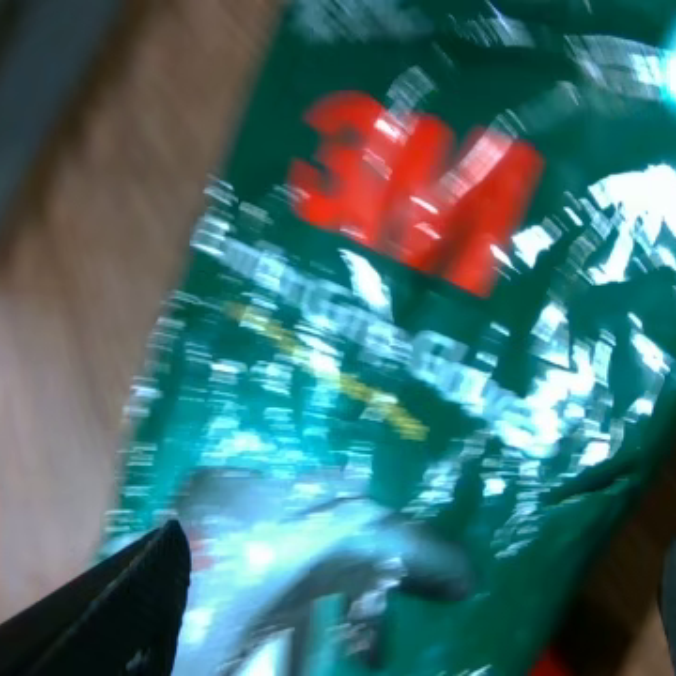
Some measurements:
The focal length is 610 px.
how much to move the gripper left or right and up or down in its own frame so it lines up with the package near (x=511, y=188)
2 cm to the right and 5 cm up
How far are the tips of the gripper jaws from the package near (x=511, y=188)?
7 cm
